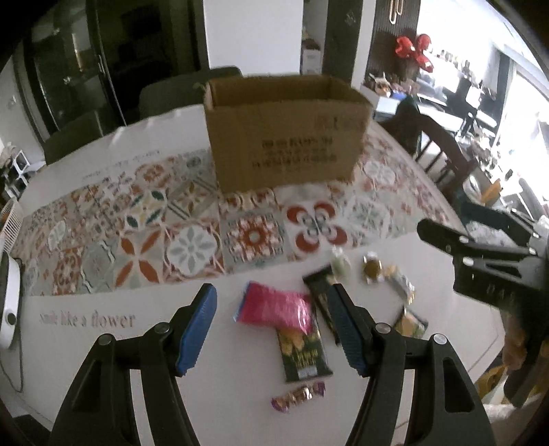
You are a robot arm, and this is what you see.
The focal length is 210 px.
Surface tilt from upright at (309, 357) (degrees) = 89 degrees
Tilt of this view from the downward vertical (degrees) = 36 degrees
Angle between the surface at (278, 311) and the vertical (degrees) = 79 degrees
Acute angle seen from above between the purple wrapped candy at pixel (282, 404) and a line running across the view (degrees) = 25 degrees
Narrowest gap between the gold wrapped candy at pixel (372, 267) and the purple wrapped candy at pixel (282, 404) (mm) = 138 millimeters
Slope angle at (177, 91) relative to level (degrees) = 61 degrees
